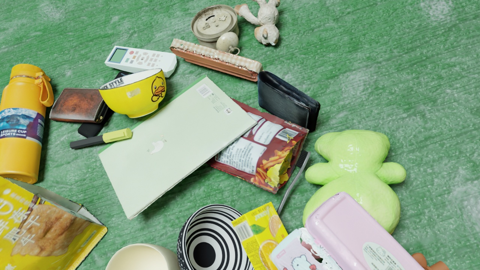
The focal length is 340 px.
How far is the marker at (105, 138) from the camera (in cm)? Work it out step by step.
Opposite edges: (69, 145), (132, 132)
Real size across the view ~ 11.8 cm
Apparent size = sqrt((132 - 69)**2 + (145 - 132)**2) = 64 px
Distance from the camera = focal length * real size / apparent size = 340 * 11.8 / 64 = 62.7 cm
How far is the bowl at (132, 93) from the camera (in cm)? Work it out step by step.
Opposite edges: (104, 101), (166, 83)
Real size across the view ~ 11.8 cm
Apparent size = sqrt((166 - 104)**2 + (101 - 83)**2) = 65 px
Distance from the camera = focal length * real size / apparent size = 340 * 11.8 / 65 = 61.7 cm
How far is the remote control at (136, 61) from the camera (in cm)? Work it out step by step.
Opposite edges: (107, 56), (176, 66)
Real size across the view ~ 14.0 cm
Apparent size = sqrt((176 - 107)**2 + (66 - 56)**2) = 70 px
Distance from the camera = focal length * real size / apparent size = 340 * 14.0 / 70 = 68.0 cm
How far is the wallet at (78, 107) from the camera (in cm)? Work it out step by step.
Opposite edges: (52, 105), (107, 108)
Real size across the view ~ 10.8 cm
Apparent size = sqrt((107 - 52)**2 + (108 - 105)**2) = 55 px
Distance from the camera = focal length * real size / apparent size = 340 * 10.8 / 55 = 66.8 cm
